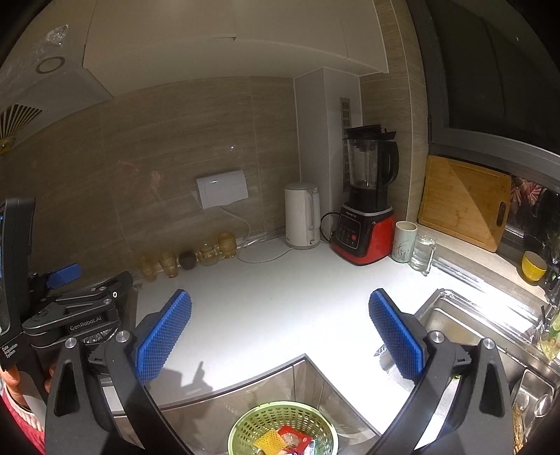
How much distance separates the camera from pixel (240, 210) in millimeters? 888 millimetres
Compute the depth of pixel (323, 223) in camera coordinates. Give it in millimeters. 892 millimetres
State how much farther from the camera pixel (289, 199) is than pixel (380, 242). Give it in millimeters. 109 millimetres
